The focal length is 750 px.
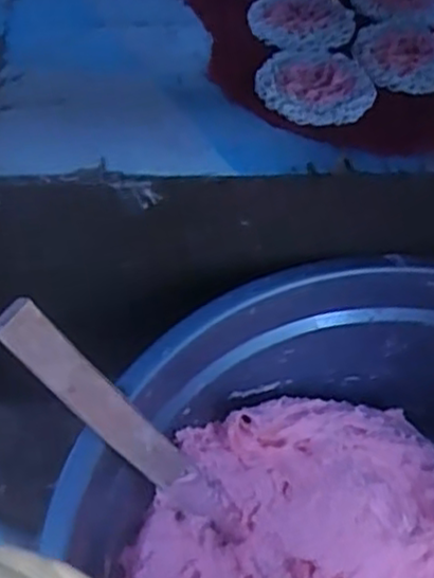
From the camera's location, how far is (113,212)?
0.46 metres

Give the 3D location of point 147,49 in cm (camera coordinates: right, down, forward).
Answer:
(-4.9, -17.1, 53.8)

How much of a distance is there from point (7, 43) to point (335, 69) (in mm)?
231

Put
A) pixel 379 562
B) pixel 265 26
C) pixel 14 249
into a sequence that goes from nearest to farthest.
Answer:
pixel 379 562 < pixel 14 249 < pixel 265 26

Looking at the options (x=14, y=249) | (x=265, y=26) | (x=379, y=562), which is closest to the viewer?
(x=379, y=562)

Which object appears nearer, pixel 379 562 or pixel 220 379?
pixel 379 562

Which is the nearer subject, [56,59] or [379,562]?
[379,562]

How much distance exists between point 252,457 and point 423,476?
0.390 feet

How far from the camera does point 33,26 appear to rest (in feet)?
1.78

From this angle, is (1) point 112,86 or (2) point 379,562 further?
(1) point 112,86

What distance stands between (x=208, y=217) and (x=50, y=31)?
0.603 ft

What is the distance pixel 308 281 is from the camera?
19.39 inches

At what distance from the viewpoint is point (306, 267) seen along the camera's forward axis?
0.50 meters

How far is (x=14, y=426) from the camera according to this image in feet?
2.03

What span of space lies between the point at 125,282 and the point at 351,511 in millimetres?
213

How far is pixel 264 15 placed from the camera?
1.812 feet

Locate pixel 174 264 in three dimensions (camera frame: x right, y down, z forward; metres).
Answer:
(-0.029, -0.017, 0.507)

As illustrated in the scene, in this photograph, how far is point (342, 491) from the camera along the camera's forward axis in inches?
18.50

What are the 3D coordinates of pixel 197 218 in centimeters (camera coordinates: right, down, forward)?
(-1.2, -4.4, 47.1)

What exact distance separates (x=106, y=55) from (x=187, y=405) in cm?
25.2

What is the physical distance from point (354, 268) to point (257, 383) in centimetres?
10.7

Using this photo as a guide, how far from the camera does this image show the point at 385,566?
44.0cm

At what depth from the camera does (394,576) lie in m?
0.44
